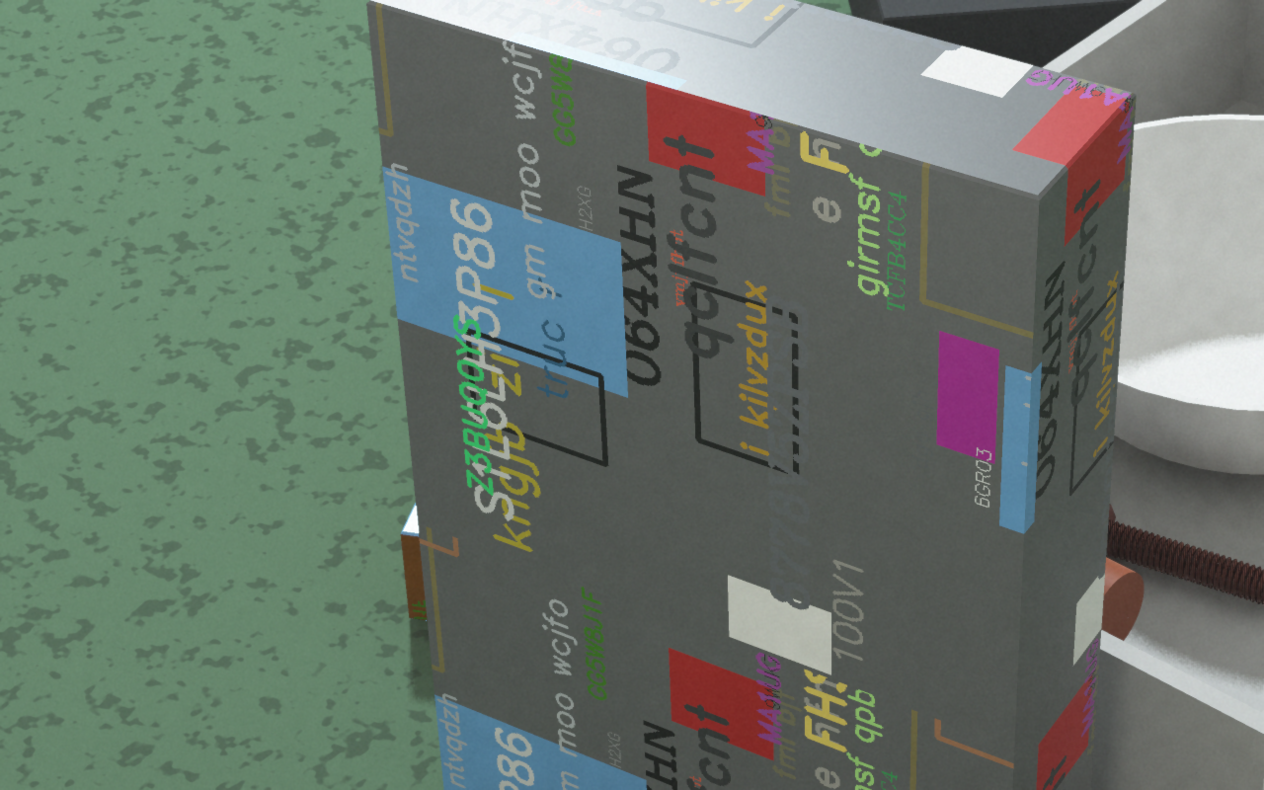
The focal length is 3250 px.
In the real scene, the spot at x=988, y=264 and the bolt located at x=1184, y=561 are separated by 13 inches, point to point.
In the real scene, the spot at x=459, y=584 and the spot at x=311, y=38 are separated by 20 inches, point to point.
In the real scene, the spot at x=825, y=38 and the spot at x=1227, y=167 are separated by 16 inches, point to point.
